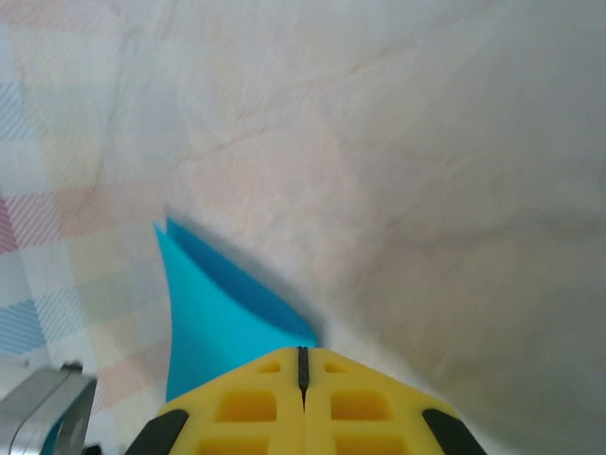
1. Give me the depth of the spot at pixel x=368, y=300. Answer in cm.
9.5
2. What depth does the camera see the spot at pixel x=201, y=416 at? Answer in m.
0.062
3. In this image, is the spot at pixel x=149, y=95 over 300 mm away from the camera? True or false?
false
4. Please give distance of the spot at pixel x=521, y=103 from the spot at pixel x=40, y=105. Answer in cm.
32.3
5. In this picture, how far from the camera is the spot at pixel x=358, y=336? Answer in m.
0.101
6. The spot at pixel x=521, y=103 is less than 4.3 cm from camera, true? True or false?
false
